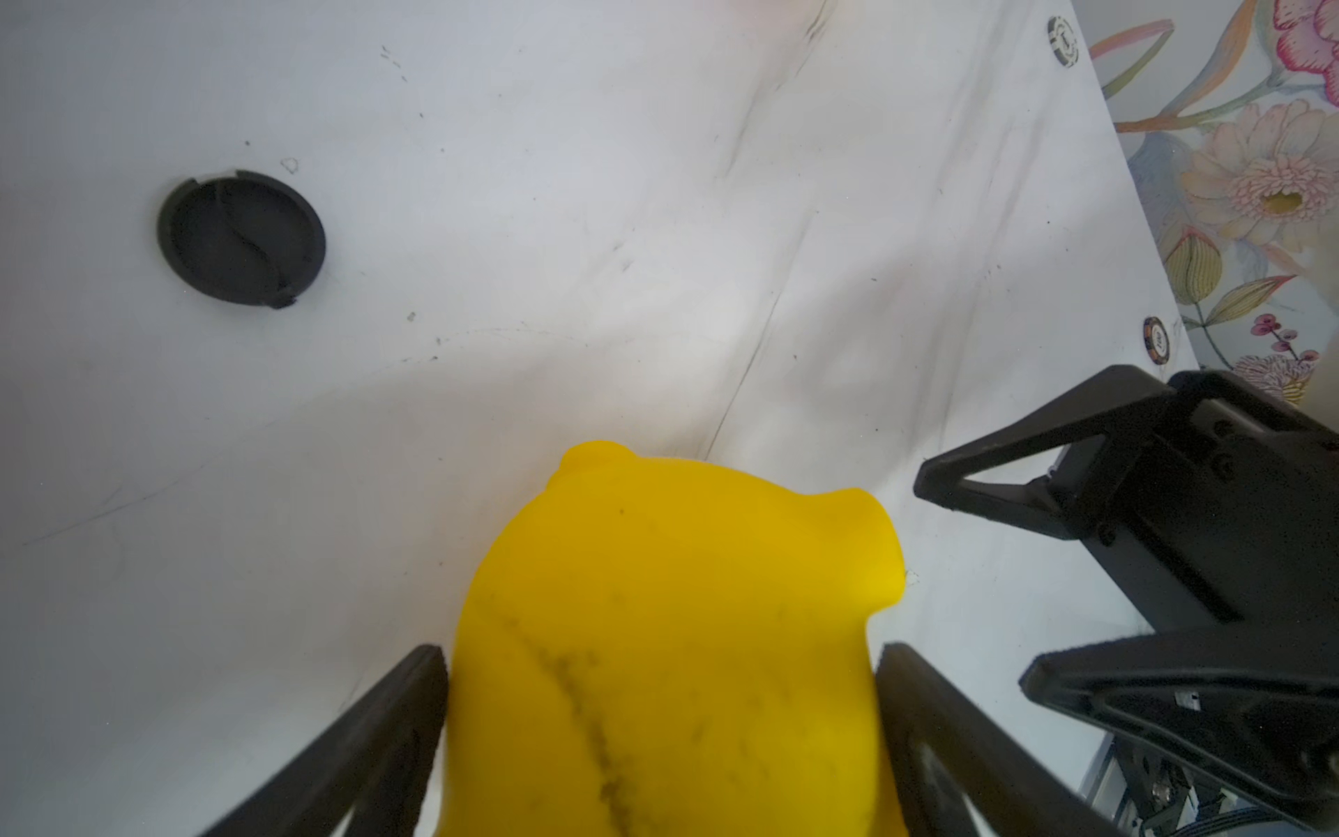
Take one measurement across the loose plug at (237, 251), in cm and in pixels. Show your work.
Actual size ≈ 3.4 cm
Opposite edges: (225, 300), (257, 173)
Size in pixels = sqrt((257 - 225)^2 + (300 - 173)^2) = 131 px
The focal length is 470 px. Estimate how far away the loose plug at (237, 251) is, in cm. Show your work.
Depth = focal length * actual size / size in pixels = 470 * 3.4 / 131 = 12.2 cm
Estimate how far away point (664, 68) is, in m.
0.21
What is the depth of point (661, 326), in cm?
19.0
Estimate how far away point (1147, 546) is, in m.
0.16
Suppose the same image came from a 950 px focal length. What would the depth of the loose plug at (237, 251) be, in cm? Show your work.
Depth = focal length * actual size / size in pixels = 950 * 3.4 / 131 = 24.7 cm
